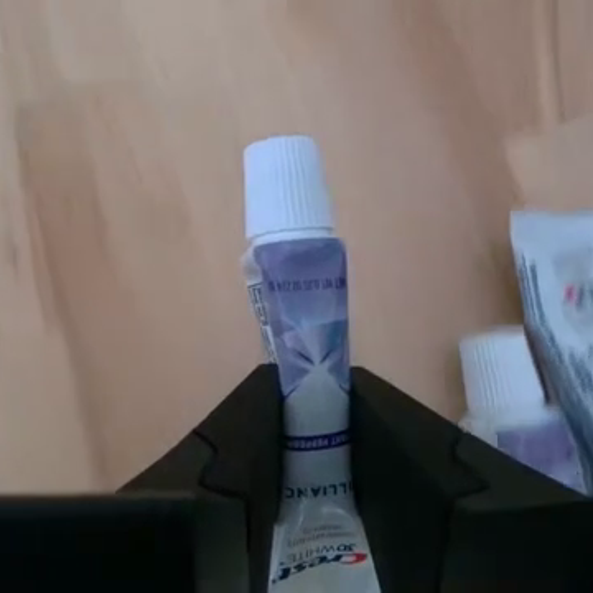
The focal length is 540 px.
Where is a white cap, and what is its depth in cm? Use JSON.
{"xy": [287, 196], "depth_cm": 9.4}
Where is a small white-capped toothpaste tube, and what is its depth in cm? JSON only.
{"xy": [592, 318], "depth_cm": 12.6}
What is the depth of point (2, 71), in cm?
17.4
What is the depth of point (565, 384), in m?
0.124
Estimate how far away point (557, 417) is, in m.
0.122
